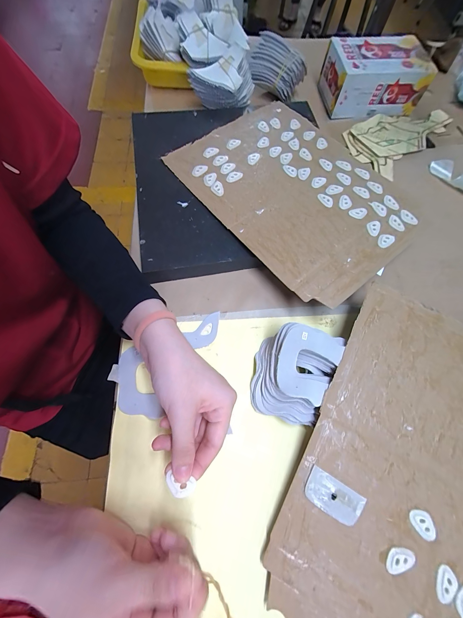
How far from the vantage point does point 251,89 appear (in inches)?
15.83

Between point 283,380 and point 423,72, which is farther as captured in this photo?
point 423,72

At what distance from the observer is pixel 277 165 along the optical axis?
1.144 feet

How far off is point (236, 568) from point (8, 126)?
0.43 meters

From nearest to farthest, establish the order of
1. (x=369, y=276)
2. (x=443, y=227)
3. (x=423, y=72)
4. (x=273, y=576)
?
(x=273, y=576) < (x=369, y=276) < (x=443, y=227) < (x=423, y=72)

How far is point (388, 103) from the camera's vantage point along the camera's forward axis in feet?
1.31

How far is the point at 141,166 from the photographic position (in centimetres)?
34.1

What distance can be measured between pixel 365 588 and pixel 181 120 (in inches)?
23.84

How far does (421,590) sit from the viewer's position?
7.85 inches

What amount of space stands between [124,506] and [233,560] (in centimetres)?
11.2

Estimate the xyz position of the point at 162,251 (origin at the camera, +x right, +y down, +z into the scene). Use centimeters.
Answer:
(-8.7, -7.3, 29.8)

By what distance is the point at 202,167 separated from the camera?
0.34 meters

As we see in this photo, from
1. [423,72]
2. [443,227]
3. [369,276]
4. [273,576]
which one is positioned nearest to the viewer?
[273,576]

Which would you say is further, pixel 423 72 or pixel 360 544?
pixel 423 72

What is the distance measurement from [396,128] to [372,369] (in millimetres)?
426

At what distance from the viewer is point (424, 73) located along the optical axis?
0.37 metres

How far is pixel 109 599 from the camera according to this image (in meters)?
0.15

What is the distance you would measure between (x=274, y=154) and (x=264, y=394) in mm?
343

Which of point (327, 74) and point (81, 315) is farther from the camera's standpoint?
point (327, 74)

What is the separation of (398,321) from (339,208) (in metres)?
0.17

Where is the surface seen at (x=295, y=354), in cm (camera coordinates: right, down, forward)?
(6.6, 4.7, 24.4)

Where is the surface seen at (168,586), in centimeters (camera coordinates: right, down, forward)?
(-4.1, 18.2, 15.5)

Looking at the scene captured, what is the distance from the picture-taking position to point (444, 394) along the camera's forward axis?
0.24m
